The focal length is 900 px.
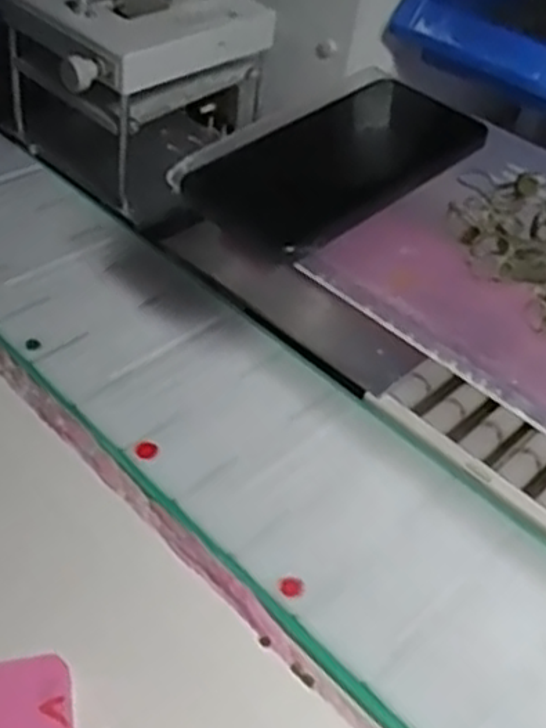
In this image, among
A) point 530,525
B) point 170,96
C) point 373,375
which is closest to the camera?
point 530,525

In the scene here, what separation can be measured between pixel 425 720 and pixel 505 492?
130mm

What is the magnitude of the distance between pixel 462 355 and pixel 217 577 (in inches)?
5.63

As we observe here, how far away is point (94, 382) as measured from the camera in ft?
1.514

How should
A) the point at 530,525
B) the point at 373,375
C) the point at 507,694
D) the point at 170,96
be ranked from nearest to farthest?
the point at 507,694
the point at 530,525
the point at 373,375
the point at 170,96

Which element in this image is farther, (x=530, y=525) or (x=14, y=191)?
(x=14, y=191)

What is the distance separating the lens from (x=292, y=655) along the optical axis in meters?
0.377

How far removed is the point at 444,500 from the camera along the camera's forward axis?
436 millimetres

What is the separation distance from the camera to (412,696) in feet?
1.194

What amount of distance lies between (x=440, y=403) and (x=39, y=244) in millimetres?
254

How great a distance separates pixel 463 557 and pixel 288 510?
0.081m

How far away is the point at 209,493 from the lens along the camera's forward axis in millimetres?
421

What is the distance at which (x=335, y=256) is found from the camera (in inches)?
16.29

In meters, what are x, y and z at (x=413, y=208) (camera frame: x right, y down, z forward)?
(0.069, -0.076, 0.435)

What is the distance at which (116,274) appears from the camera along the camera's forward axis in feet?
1.741

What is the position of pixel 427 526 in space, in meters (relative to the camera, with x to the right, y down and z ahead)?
(0.071, 0.074, 0.423)

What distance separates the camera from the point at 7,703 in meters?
0.328

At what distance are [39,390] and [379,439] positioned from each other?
0.578 ft

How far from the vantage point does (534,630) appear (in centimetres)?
38.8

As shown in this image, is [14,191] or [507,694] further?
[14,191]

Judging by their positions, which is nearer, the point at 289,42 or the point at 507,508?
the point at 507,508

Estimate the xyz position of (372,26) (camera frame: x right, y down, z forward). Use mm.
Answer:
(65, -218, 564)

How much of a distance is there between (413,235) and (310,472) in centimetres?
12.4
